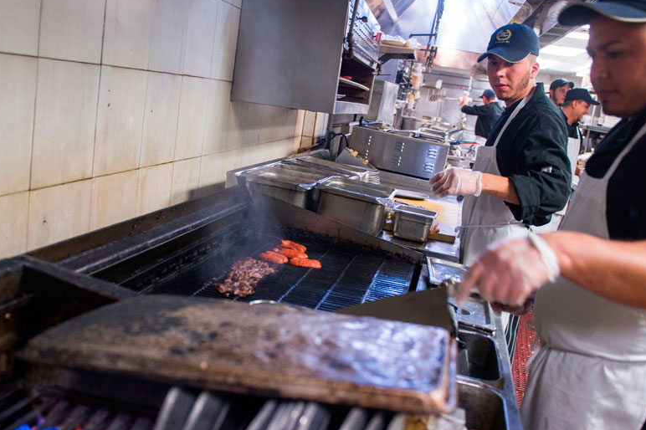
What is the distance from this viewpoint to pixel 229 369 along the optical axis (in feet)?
2.52

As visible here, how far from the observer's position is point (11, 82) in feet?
5.40

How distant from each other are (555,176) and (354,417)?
2094mm

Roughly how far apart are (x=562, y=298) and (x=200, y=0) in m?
2.15

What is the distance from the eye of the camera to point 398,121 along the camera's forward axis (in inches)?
452

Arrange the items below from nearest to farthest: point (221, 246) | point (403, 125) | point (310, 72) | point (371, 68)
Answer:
point (221, 246) → point (310, 72) → point (371, 68) → point (403, 125)

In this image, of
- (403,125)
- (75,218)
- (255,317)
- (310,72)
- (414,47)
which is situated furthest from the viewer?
(403,125)

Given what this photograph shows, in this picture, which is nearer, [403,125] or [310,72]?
[310,72]

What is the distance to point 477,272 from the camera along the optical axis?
3.35ft

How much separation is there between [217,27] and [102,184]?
117 centimetres

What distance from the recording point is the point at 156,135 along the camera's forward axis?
249cm

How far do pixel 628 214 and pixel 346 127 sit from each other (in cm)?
571

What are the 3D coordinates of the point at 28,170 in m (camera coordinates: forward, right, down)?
(1.78, -0.95, -0.14)

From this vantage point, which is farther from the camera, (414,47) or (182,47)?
(414,47)

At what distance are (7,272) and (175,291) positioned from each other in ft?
2.30

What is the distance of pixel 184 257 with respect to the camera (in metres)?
2.17

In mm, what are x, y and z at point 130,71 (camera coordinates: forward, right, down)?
(2198, -775, -580)

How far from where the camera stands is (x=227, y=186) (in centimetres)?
301

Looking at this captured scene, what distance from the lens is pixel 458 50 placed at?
1001 centimetres

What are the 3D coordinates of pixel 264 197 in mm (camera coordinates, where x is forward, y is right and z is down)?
(2927, -319, -94)

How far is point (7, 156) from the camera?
1.69 metres

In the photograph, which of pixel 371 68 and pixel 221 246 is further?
pixel 371 68

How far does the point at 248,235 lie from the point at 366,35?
2.02 m
